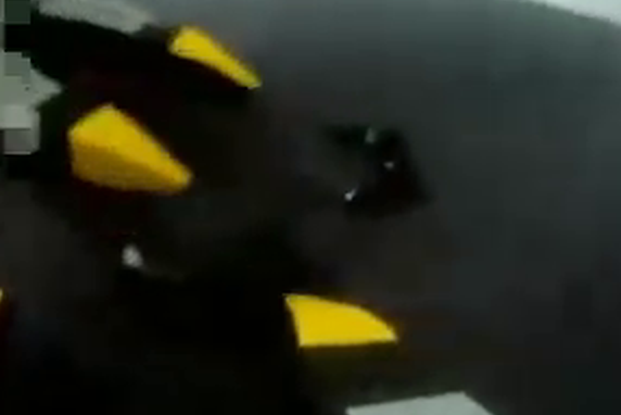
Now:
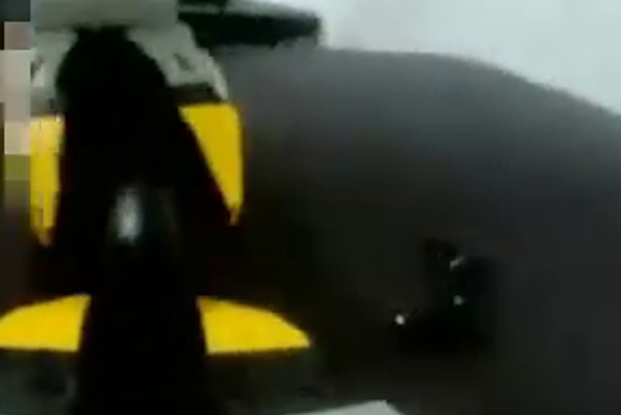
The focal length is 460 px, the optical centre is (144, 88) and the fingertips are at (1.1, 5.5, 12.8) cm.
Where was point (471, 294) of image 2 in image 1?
[398, 157]
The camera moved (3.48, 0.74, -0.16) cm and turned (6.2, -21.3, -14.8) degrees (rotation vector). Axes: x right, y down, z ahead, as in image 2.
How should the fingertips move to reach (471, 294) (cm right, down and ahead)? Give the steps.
Match in image 1: (398, 157)
Lens distortion: too large to triangulate
Depth by eye ≈ 12.9 cm
Right of the camera ≈ 12.4 cm
Down from the camera ≈ 7.8 cm
Offset = (right, down, depth) - fingertips = (12.4, 7.8, 12.9) - (1.1, 5.5, 12.8) = (11.3, 2.3, 0.1) cm
Between the fingers? no
